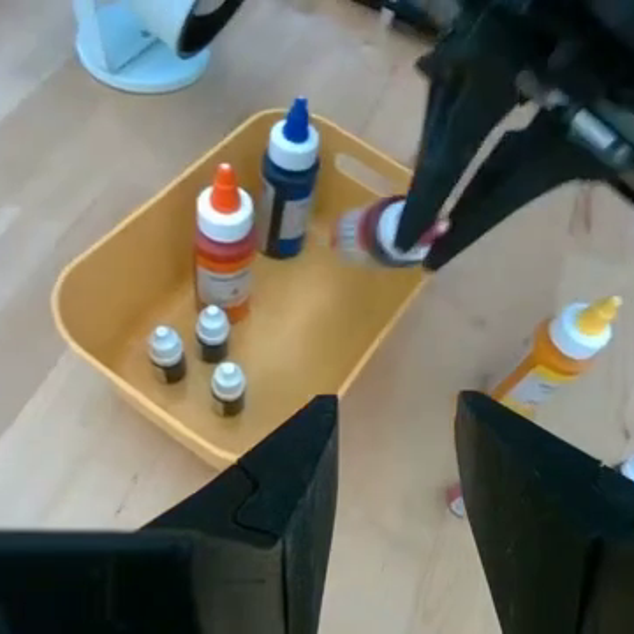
Panning a tight window horizontally from the blue-capped bottle at (x=291, y=164) toward the yellow bottle at (x=573, y=335): is that a pan to the right or left? right
Which edge should a side-to-side scan start from, right or left, if the blue-capped bottle at (x=291, y=164) is meant to come after the yellow bottle at (x=573, y=335)? right
Suppose the picture is drawn on a screen starting at its top row. Which shows up first, the orange-capped bottle at (x=224, y=205) or the yellow bottle at (x=573, y=335)? the orange-capped bottle
